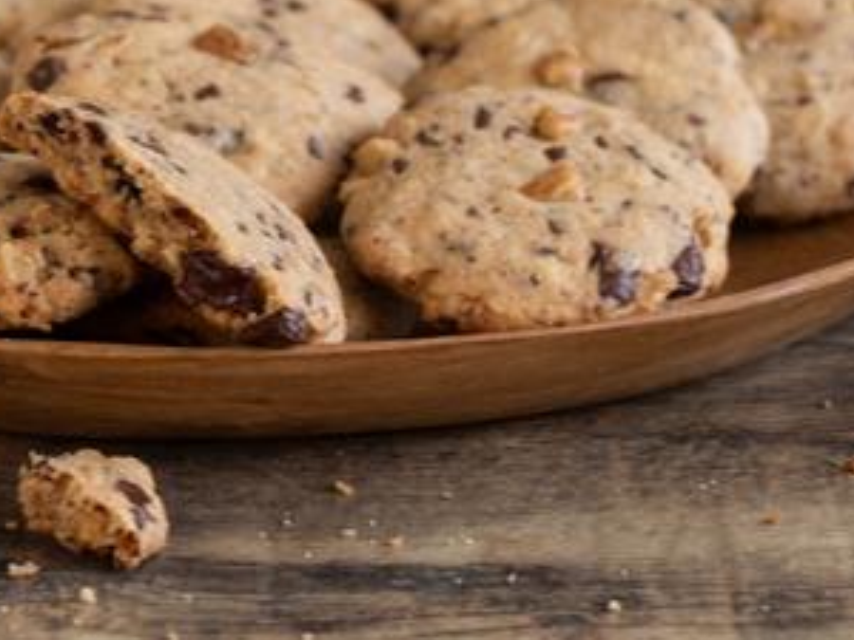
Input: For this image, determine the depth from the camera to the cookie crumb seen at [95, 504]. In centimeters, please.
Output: Roughly 55 cm.
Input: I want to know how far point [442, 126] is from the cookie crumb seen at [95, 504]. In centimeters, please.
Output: Roughly 7 cm.
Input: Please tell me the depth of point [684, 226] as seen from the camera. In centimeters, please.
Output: Roughly 57 cm.
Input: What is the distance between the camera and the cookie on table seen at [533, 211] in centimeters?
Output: Roughly 56 cm.
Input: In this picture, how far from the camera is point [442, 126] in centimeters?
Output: Roughly 58 cm.
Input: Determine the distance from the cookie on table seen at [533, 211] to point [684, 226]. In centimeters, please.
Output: Roughly 2 cm.
